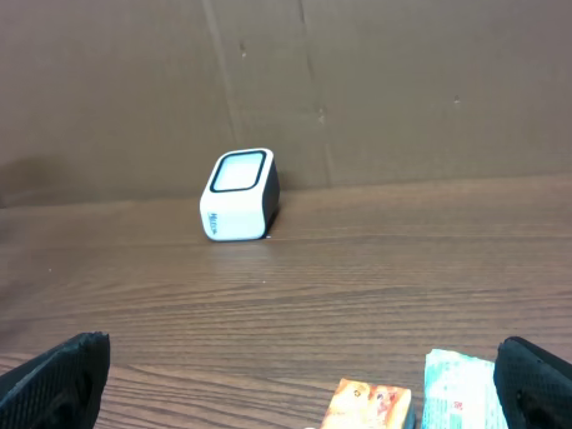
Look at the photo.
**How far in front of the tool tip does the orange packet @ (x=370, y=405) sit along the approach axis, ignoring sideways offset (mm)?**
about 112mm

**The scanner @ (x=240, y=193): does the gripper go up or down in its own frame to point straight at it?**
down

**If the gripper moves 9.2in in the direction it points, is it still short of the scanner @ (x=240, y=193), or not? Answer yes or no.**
yes

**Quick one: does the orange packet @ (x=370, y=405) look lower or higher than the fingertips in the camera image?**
lower

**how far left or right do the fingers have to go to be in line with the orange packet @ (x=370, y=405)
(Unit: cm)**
right 4.2cm

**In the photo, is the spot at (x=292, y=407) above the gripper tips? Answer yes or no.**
no

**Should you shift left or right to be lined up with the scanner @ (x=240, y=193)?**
left

